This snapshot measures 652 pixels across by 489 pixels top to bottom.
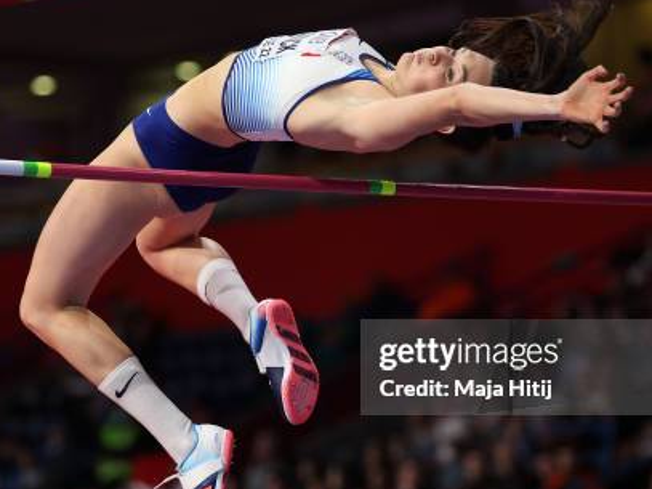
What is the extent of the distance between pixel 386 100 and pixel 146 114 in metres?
1.41

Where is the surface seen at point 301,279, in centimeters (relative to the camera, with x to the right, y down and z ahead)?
(-23, 34, 3355)

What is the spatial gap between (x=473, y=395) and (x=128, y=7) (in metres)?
21.0

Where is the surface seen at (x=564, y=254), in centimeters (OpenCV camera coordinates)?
(200, 8, 2894)

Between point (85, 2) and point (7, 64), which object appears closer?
point (85, 2)

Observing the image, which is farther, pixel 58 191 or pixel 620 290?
pixel 58 191

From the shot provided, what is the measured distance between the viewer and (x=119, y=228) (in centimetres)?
1059

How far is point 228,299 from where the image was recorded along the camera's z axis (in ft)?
36.7

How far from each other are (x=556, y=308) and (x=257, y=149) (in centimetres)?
1380

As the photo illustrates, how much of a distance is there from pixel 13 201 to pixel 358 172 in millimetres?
9069

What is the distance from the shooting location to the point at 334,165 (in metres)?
33.0

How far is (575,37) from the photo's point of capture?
10323mm

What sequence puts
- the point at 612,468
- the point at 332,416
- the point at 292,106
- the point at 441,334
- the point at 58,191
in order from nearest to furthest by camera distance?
the point at 292,106, the point at 441,334, the point at 612,468, the point at 332,416, the point at 58,191

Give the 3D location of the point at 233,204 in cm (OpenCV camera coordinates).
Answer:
(-92, -40, 3428)

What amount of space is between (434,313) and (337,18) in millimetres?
8736

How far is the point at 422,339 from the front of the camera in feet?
40.6

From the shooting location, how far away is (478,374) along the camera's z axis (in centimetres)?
1238

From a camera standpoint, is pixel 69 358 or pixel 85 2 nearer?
pixel 69 358

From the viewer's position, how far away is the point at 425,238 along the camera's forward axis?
103 ft

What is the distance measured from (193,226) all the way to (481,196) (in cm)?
119

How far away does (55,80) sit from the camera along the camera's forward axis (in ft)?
131

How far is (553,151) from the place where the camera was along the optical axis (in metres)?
28.8

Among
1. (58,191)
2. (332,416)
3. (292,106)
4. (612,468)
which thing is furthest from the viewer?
(58,191)
